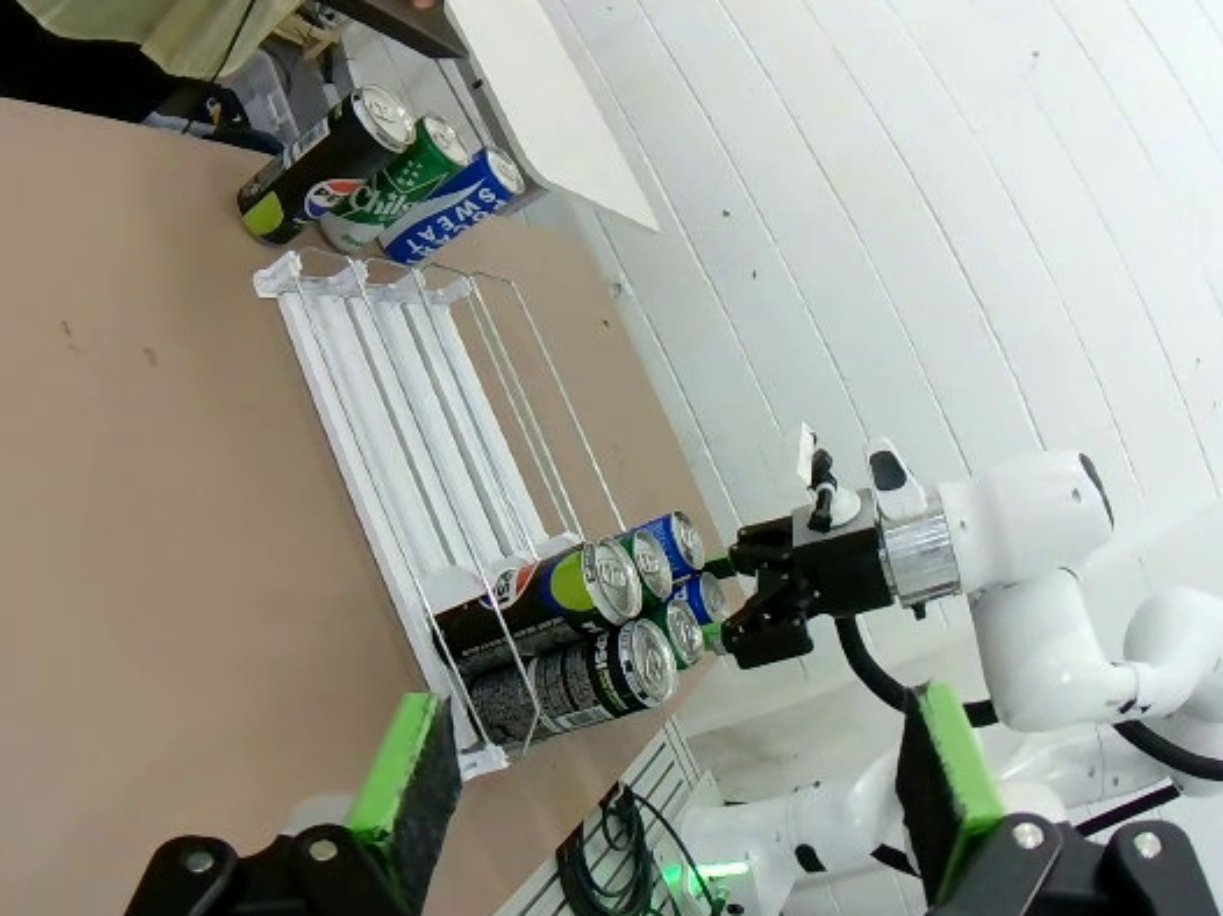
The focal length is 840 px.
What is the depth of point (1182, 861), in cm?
7.1
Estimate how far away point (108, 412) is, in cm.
41.8
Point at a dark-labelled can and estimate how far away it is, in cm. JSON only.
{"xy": [580, 594], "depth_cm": 49.2}
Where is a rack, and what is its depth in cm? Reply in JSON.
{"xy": [433, 477], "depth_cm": 63.7}
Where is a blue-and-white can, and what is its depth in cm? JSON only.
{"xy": [491, 182], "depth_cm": 67.2}
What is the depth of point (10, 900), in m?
0.263
